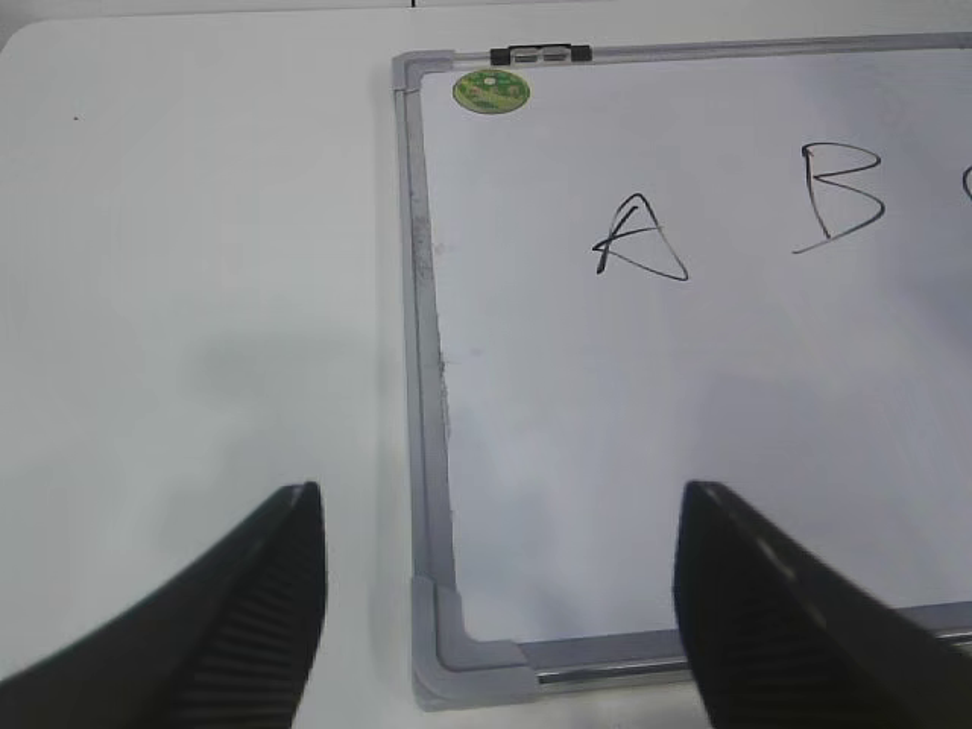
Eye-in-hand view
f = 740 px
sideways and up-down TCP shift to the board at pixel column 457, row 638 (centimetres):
left 1, down 12
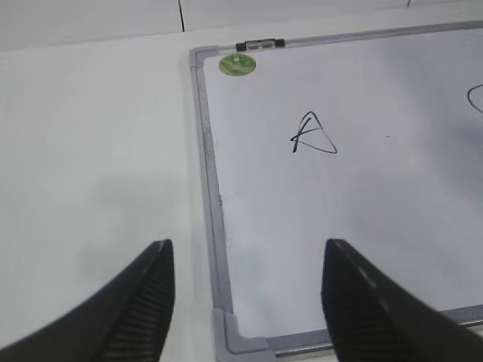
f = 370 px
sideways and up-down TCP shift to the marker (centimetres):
right 2, up 5
